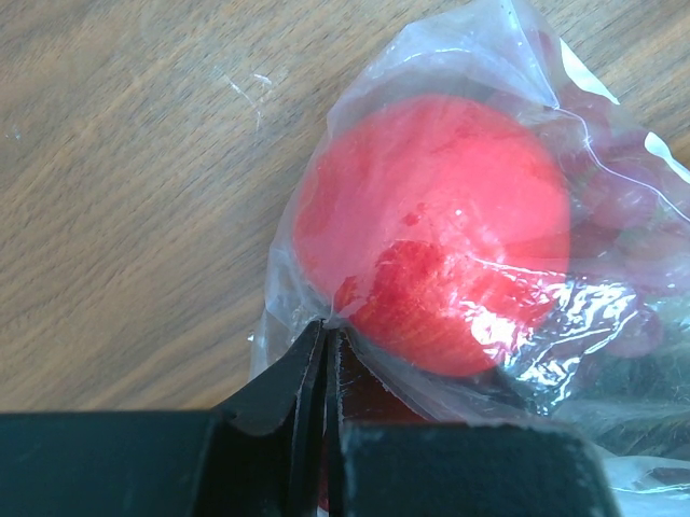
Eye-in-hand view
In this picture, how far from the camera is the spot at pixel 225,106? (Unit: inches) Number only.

5.8

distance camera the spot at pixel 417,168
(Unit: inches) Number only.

4.1

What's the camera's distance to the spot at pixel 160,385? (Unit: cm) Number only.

20.1

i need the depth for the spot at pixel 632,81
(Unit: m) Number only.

0.143

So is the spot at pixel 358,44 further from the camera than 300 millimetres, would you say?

no

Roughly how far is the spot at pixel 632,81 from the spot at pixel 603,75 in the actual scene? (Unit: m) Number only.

0.011

